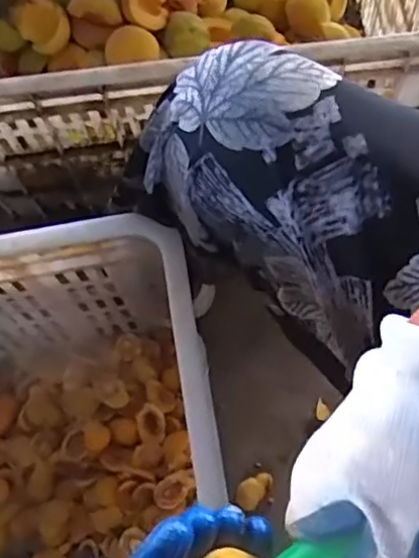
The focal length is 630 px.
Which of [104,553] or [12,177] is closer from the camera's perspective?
[104,553]

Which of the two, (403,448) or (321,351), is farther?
(321,351)

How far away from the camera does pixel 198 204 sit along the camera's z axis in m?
0.371

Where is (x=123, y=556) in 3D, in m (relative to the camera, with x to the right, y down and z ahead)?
(-0.081, 0.263, 0.608)

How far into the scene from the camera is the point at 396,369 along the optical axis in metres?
0.245

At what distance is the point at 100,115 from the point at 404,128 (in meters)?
0.356

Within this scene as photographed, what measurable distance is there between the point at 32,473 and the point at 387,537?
50.0 cm

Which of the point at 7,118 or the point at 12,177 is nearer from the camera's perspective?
the point at 7,118

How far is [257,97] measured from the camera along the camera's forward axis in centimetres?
32.5

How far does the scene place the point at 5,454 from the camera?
67.1 centimetres

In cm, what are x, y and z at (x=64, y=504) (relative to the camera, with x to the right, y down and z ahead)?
(-14.9, 23.2, 66.2)

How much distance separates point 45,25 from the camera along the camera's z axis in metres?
0.716

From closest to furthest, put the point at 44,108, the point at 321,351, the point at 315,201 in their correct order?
the point at 315,201 < the point at 321,351 < the point at 44,108

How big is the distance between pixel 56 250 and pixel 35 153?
0.695 ft

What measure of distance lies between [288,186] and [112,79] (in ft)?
0.908

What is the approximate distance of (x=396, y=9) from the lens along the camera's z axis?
0.708m

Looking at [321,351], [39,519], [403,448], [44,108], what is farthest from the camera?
[39,519]

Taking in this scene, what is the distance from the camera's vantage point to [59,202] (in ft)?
2.496

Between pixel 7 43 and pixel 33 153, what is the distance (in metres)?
0.159

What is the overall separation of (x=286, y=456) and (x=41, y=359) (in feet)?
0.927

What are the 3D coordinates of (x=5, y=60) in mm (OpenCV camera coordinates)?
(-232, -251, 726)

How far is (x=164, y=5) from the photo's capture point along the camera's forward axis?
72.5cm

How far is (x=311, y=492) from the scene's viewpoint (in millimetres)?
262
